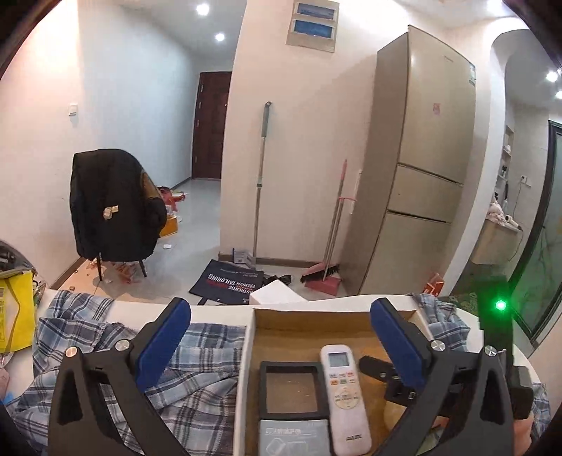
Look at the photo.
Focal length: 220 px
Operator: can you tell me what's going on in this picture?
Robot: a gripper with dark blue fingers is held over an open box with a few devices in it, on a surface with plaid cloth, in a room with white walls and a tall cabinet.
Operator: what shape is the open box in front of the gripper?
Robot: it's rectangular.
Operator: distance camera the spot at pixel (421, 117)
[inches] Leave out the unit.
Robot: 30.6
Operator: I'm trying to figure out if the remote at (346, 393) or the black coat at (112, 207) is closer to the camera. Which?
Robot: remote
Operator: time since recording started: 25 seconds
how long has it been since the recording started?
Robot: it's been 25 seconds.
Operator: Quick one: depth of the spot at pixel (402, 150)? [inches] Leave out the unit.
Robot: 34.1
